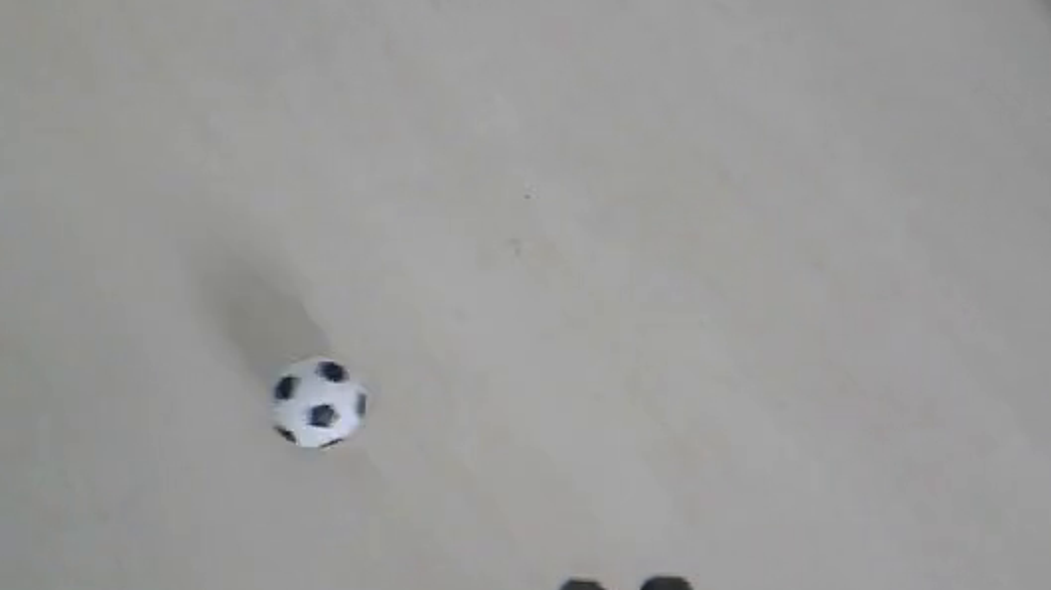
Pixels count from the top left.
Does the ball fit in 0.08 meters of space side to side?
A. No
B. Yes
B
